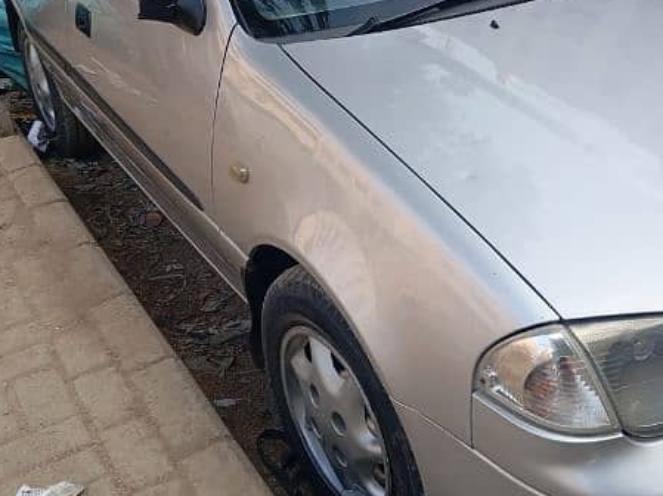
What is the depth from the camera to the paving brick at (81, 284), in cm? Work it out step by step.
Opposite edges: (25, 287), (124, 282)
Physical size across the view ≈ 33.4 cm
Size in the image = √((124 - 25)² + (287 - 282)²) = 99 px
Focal length ≈ 1010 px
Distance = focal length · physical size / size in the image = 1010 · 33.4 / 99 = 340.7 cm
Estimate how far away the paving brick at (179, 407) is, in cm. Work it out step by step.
Opposite edges: (148, 366), (204, 448)
Physical size across the view ≈ 27.0 cm
Size in the image = √((204 - 148)² + (448 - 366)²) = 99 px
Distance = focal length · physical size / size in the image = 1010 · 27.0 / 99 = 275.5 cm
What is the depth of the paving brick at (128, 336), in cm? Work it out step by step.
Opposite edges: (106, 300), (151, 364)
Physical size across the view ≈ 24.0 cm
Size in the image = √((151 - 106)² + (364 - 300)²) = 78 px
Distance = focal length · physical size / size in the image = 1010 · 24.0 / 78 = 310.8 cm
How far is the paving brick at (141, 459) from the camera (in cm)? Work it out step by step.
Opposite edges: (120, 424), (153, 485)
Physical size across the view ≈ 17.8 cm
Size in the image = √((153 - 120)² + (485 - 424)²) = 69 px
Distance = focal length · physical size / size in the image = 1010 · 17.8 / 69 = 260.6 cm
